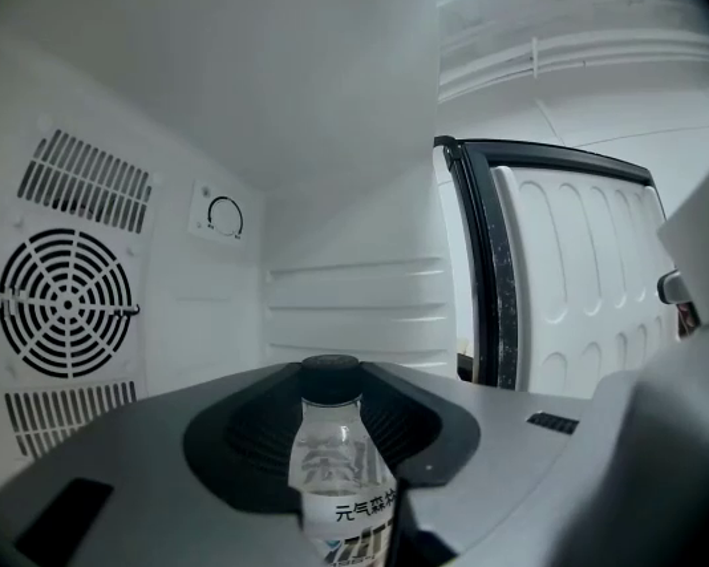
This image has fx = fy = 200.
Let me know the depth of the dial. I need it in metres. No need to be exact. ~0.17 m
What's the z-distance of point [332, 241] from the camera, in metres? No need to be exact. ~0.20 m
